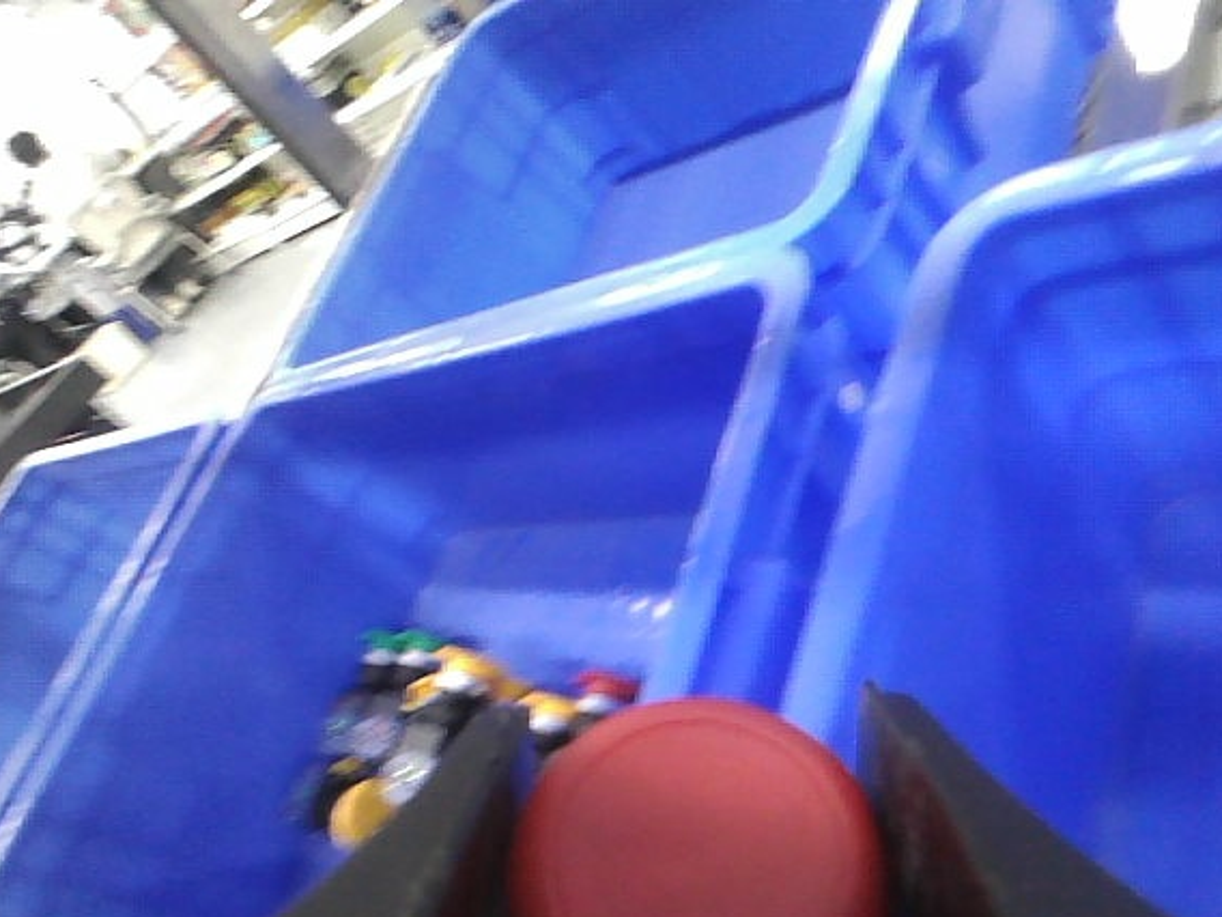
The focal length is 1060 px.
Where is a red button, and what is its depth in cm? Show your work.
Pixel: (698, 881)
Edge pixels: (513, 866), (883, 866)
Apparent size = 883 − 513 = 370 px
True size ≈ 3.5 cm
Distance = focal length × true size ÷ apparent size = 1060 × 3.5 ÷ 370 = 10.0 cm
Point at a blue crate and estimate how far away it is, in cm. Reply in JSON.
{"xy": [592, 138], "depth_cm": 82.1}
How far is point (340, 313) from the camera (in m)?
0.68
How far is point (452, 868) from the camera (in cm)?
8.2
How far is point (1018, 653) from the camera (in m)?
0.33
